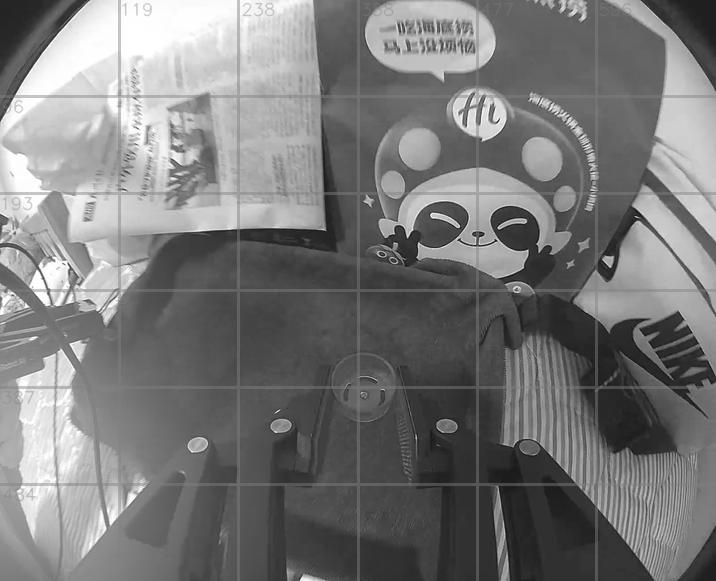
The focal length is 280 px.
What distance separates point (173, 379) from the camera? 0.182 m
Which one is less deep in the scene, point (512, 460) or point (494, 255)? point (512, 460)
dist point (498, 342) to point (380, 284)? 0.096 m
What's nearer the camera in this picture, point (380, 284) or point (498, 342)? point (498, 342)
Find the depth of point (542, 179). 0.136 m
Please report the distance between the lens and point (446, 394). 0.175 m
